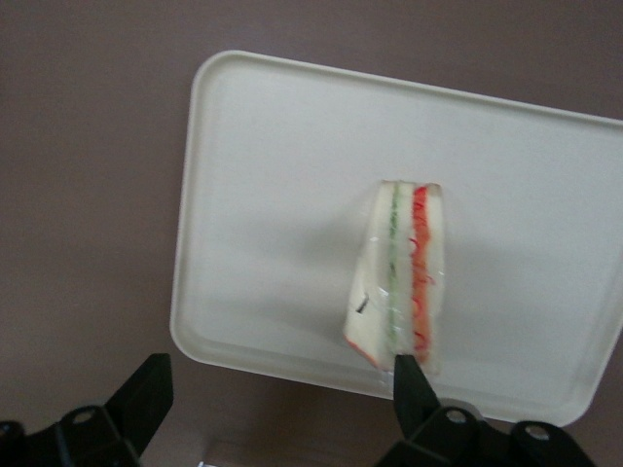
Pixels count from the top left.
[INFO] depth at the sandwich: 23.5 centimetres
[INFO] pixel of the cream tray: (282,195)
[INFO] measured depth of the point at (196,250): 32.8 centimetres
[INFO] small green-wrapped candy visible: no
